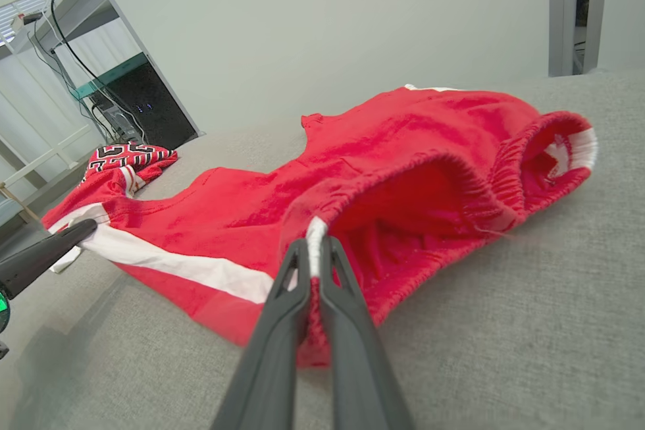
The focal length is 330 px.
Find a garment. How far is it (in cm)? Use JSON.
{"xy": [425, 170], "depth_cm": 13.4}
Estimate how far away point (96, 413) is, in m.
0.199
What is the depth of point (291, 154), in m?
0.355
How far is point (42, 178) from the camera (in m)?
2.060
